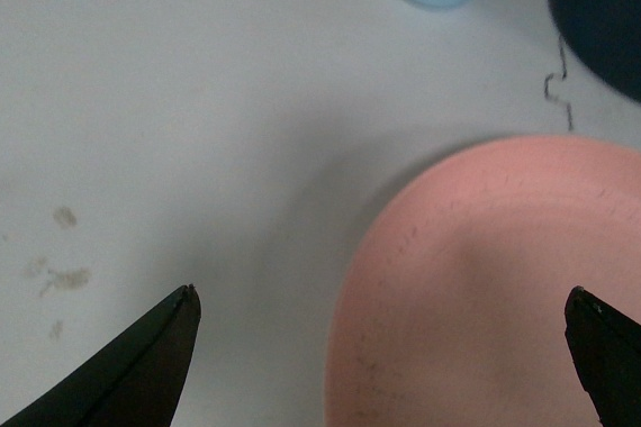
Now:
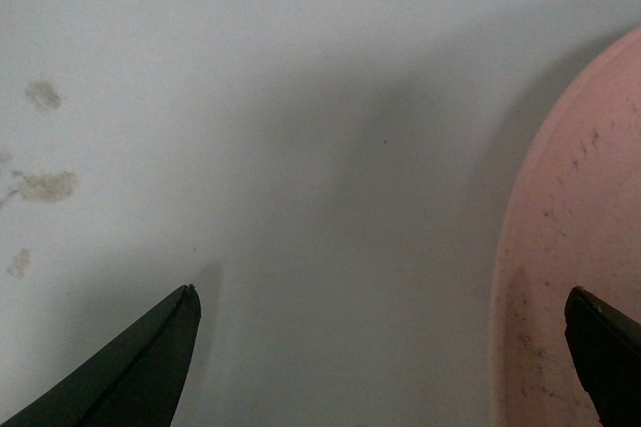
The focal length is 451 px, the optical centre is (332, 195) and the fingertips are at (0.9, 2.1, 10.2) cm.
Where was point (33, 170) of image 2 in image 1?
[61, 268]
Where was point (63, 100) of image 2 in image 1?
[78, 220]
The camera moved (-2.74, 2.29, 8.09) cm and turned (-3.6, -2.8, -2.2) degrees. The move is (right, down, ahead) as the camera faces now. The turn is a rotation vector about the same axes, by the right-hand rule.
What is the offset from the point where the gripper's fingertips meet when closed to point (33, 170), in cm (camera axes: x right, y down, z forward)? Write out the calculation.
Match in image 1: (61, 268)
Lens distortion: small
With the camera's turn undone = (61, 268) rotated by (3.6, 2.8, 2.2) degrees = (90, 228)
Shift in y = 228 - 170 = 58 px
Pixels from centre = 228 - 195 = 33 px
Depth = (focal length * move down - pixels from centre * move ahead) / shift = (451 * 2.29 - 33 * 8.09) / 58 = (1032.79 - 266.97) / 58 = 765.82 / 58 = 13.2 cm
Right of the camera ~ -8.9 cm
Down from the camera ~ -0.7 cm
From the fingertips = (right, down, depth) - fingertips = (-8.9, -0.7, 13.2) - (0.9, 2.1, 10.2) = (-9.8, -2.8, 3.0) cm
If I closed now, would that point be between the fingertips? no
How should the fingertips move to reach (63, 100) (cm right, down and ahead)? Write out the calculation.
Match in image 1: (78, 220)
Lens distortion: small
With the camera's turn undone = (78, 220) rotated by (3.6, 2.8, 2.2) degrees = (106, 182)
Shift in y = 182 - 100 = 82 px
Pixels from centre = 182 - 195 = -13 px
Depth = (focal length * move down - pixels from centre * move ahead) / shift = (451 * 2.29 - (-13) * 8.09) / 82 = (1032.79 - (-105.17)) / 82 = 1137.96 / 82 = 13.9 cm
Right of the camera = (x - centre x) * depth / focal length = (63 - 332) * 13.9 / 451 = -8.3 cm
Down from the camera = (y - centre y) * depth / focal length = (100 - 195) * 13.9 / 451 = -2.9 cm
From the fingertips = (right, down, depth) - fingertips = (-8.3, -2.9, 13.9) - (0.9, 2.1, 10.2) = (-9.2, -5.0, 3.7) cm
If I closed now, would that point be between the fingertips? no
